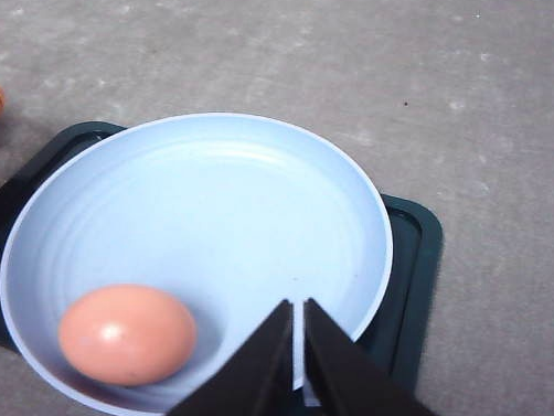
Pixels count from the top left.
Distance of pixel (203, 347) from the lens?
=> Roughly 0.246 m.
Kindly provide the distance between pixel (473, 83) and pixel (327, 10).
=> roughly 0.170 m
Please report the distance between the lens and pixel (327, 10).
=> It's about 0.494 m away.
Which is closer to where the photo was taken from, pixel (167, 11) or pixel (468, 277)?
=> It's pixel (468, 277).
